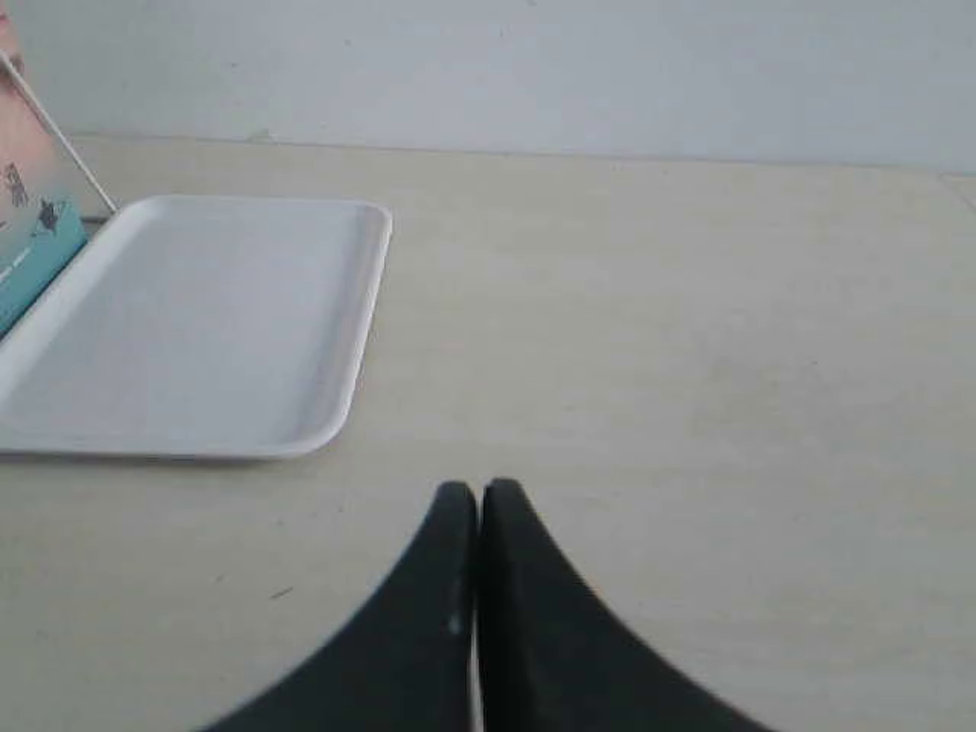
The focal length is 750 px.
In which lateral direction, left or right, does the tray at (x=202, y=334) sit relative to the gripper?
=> left
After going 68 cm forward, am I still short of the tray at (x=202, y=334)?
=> no
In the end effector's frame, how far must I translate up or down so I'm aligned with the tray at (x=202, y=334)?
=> 8.2 cm down
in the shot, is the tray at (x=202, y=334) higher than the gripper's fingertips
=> yes
